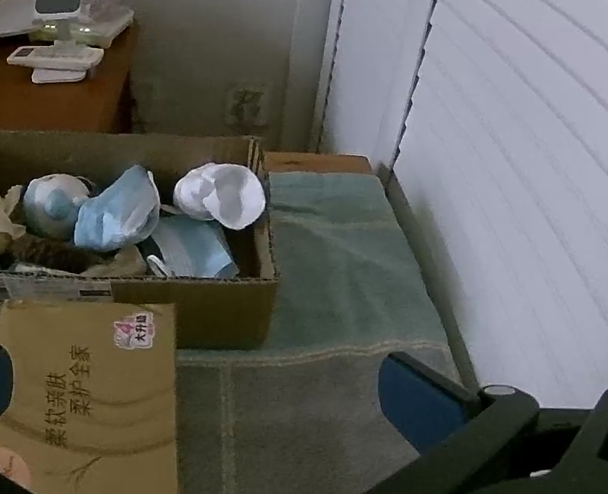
Input: From this vantage point, how far off is the point at column 36, row 396? Answer in millimetres.
Output: That's 234 millimeters.
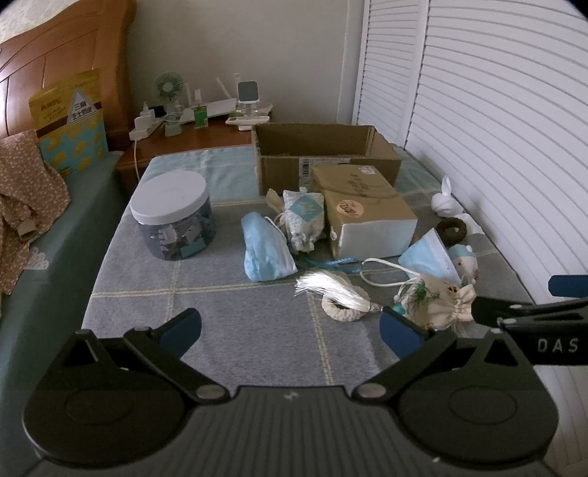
Input: From this vantage point, how far off is the point at column 392, row 227? Answer in millimetres.
Output: That's 288 millimeters.
